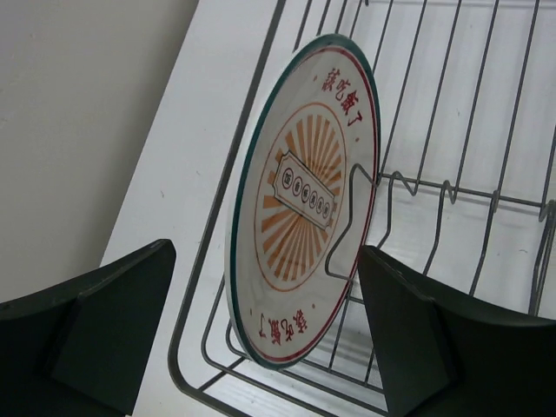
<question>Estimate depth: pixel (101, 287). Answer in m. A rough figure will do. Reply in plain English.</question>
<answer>It's about 0.09 metres away.</answer>
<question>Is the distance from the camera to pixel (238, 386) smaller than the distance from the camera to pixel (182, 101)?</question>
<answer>yes</answer>
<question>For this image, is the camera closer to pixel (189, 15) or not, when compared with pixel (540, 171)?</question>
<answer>no</answer>
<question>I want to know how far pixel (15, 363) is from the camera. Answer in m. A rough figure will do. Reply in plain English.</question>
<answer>Close to 0.06 metres.</answer>
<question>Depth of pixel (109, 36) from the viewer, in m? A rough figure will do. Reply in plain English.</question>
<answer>Approximately 0.35 metres.</answer>
